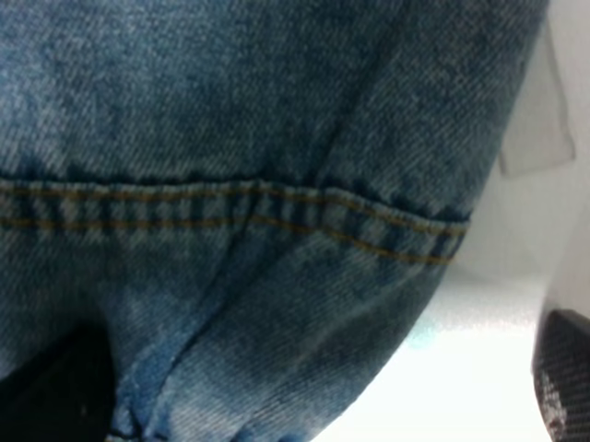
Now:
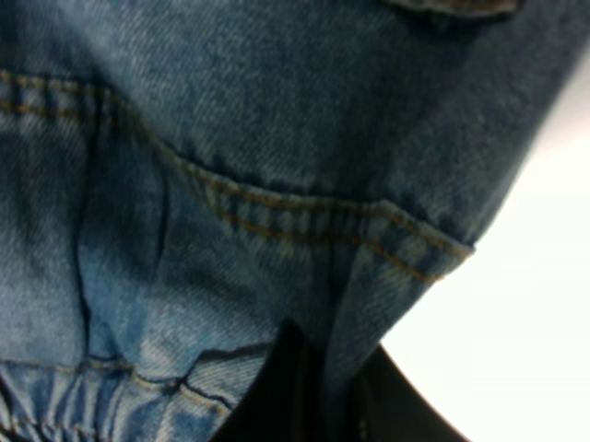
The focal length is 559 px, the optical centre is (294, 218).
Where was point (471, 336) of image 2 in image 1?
out of view
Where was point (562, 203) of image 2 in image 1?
out of view
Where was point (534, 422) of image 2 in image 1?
out of view
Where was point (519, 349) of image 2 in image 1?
out of view
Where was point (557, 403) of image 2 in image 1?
out of view
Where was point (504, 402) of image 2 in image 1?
out of view
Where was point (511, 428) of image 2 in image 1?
out of view
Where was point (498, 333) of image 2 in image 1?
out of view
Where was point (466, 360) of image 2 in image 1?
out of view
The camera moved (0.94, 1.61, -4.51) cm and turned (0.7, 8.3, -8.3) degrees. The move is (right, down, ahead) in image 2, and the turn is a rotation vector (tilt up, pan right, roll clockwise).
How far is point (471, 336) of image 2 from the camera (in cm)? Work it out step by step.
In image 1: out of view, so can't triangulate
Estimated depth ≈ 18.0 cm
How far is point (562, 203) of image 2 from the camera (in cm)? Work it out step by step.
In image 1: out of view, so can't triangulate
Estimated depth ≈ 16.5 cm
